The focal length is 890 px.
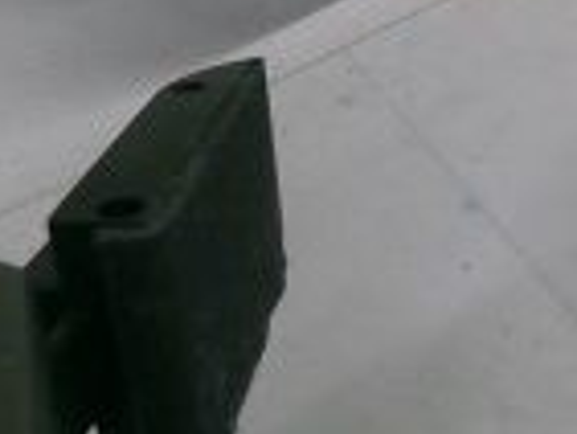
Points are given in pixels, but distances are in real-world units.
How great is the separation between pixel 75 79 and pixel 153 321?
0.10m

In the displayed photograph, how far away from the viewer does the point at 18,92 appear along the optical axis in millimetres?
176

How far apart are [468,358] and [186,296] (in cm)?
7.2

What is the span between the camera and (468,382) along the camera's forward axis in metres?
0.14

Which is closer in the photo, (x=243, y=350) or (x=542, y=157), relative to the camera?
(x=243, y=350)

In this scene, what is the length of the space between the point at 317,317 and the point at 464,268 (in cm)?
2.6

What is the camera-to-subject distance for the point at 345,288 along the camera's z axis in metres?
0.15

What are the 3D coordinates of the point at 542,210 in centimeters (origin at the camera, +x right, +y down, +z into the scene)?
(4.5, -0.1, 15.5)

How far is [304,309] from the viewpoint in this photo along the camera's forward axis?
14.9 cm

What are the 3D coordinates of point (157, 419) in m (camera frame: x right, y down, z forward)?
(-0.011, 0.018, 0.086)

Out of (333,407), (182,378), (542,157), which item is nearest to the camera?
(182,378)

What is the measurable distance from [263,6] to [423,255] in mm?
65

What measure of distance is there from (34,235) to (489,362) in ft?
0.25

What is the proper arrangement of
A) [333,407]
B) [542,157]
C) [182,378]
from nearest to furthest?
1. [182,378]
2. [333,407]
3. [542,157]

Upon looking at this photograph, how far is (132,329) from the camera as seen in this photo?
0.08 m

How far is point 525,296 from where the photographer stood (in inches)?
5.77

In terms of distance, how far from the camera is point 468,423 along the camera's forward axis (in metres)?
0.14

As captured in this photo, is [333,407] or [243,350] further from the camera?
[333,407]

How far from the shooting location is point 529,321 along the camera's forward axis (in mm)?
144

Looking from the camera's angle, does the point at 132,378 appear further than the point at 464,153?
No

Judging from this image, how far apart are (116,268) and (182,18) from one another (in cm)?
11.2

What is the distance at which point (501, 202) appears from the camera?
0.513 ft

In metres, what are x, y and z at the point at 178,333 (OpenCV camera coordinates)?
(-0.009, 0.010, 0.083)
